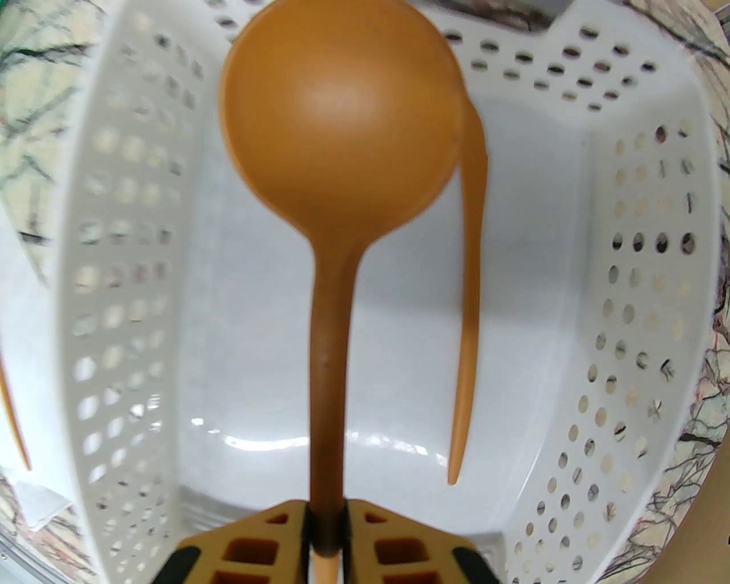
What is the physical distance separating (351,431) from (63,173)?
15.8cm

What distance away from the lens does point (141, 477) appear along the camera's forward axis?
14.4 cm

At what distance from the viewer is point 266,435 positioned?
177 millimetres

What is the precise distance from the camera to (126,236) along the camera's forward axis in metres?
0.119

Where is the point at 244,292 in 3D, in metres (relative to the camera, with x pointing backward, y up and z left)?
(-0.170, 0.002, 0.038)

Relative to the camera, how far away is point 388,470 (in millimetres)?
174

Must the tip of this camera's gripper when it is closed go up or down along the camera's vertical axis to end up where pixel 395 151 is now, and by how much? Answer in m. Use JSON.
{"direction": "up", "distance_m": 0.069}

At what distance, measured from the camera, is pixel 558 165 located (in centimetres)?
14.9

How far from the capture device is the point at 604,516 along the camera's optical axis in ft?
0.327

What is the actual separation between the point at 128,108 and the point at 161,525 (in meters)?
0.196

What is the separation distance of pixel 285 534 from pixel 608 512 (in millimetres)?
130

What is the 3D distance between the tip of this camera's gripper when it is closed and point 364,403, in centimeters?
8.2

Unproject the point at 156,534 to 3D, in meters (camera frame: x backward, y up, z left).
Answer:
(-0.157, -0.127, 0.092)

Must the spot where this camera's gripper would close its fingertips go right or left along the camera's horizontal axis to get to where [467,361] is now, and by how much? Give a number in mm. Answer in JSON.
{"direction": "right", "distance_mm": 59}

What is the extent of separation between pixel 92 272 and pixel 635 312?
200 millimetres

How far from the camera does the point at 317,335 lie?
0.221 feet

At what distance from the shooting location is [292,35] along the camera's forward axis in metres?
0.045

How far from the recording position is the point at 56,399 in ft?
0.311

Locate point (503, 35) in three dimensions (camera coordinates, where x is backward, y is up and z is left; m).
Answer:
(-0.101, 0.093, -0.063)

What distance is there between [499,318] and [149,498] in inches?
7.36

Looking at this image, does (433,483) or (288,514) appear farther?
(433,483)

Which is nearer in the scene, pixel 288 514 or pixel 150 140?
pixel 288 514

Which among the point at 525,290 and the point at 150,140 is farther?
the point at 525,290

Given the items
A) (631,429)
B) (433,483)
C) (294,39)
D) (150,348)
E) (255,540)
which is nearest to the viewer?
(294,39)

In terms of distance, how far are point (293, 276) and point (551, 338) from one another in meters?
0.125

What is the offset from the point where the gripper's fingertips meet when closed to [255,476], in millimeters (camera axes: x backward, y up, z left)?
(-91, -45, 41)

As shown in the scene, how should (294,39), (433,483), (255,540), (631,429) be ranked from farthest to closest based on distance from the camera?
1. (433,483)
2. (631,429)
3. (255,540)
4. (294,39)
